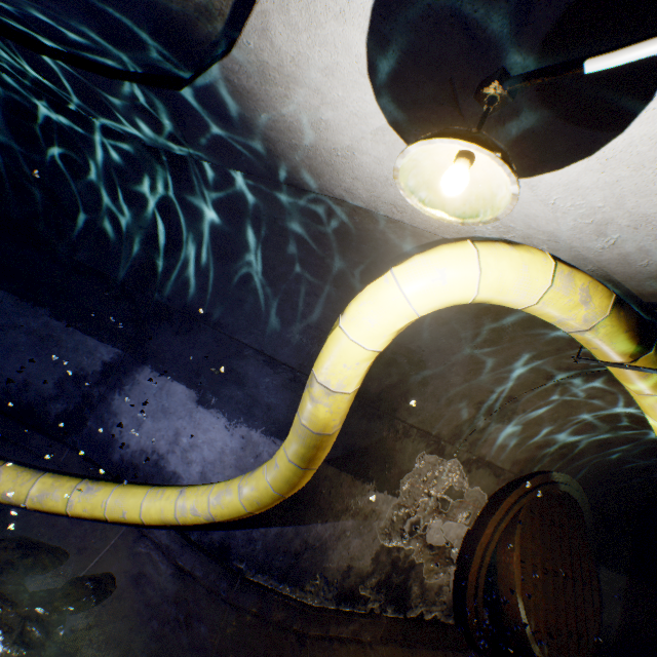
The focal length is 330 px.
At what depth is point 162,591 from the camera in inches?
146

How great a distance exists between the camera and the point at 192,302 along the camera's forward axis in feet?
16.0

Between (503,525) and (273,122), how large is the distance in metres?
5.96

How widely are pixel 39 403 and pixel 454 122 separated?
6.42 metres

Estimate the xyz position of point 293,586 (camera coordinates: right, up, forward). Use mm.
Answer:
(-438, -3196, 4066)

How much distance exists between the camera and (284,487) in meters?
3.23

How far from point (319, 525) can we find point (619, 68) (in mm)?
4664

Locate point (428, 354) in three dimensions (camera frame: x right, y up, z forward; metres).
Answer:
(1.19, -0.31, 3.92)

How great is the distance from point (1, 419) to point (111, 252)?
9.61 feet

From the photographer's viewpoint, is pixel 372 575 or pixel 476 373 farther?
pixel 372 575

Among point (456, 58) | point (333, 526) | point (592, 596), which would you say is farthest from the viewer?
point (592, 596)

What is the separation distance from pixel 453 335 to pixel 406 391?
96 centimetres

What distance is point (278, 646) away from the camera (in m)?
3.68

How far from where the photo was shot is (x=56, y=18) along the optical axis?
7.07ft

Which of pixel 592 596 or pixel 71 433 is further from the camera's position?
pixel 592 596

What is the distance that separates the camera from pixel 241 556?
4.04m

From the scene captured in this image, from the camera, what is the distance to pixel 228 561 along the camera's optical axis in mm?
4062

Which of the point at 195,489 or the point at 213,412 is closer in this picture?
the point at 195,489

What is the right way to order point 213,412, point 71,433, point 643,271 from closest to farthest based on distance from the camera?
1. point 643,271
2. point 213,412
3. point 71,433

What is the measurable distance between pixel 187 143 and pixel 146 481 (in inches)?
171

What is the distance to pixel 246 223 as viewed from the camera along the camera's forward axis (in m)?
3.95

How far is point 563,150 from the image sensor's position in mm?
1491

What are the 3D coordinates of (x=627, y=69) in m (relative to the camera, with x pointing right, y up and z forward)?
(1.02, 0.88, 1.12)
